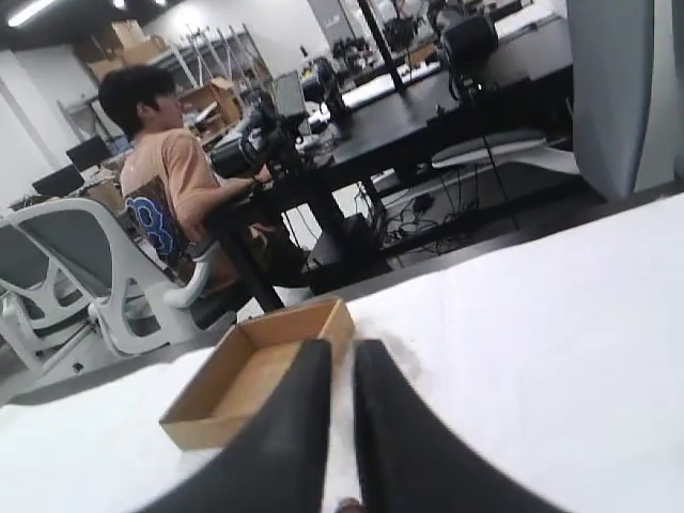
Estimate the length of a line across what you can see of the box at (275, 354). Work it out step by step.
Real span ~ 20.4 cm
Edge pixels: (165, 429), (345, 307)
Span in pixels = sqrt((345 - 165)**2 + (429 - 307)**2) = 217 px
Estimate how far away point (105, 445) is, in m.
0.599
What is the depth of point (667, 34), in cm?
61.9
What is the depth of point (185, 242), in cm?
181.4
